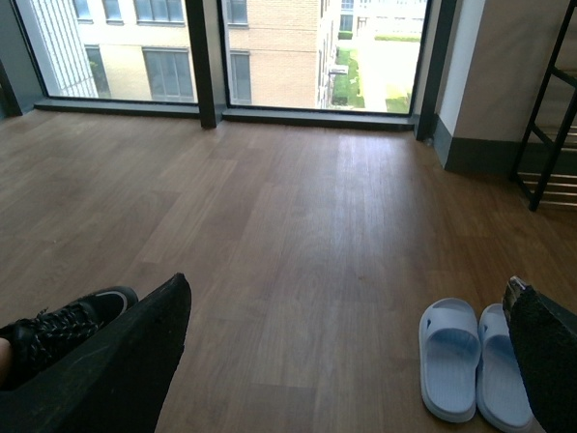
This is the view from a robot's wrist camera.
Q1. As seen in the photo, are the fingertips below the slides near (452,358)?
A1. no

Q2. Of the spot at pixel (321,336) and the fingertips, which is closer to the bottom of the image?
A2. the spot at pixel (321,336)

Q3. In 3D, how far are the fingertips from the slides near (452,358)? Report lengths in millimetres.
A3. approximately 52 millimetres

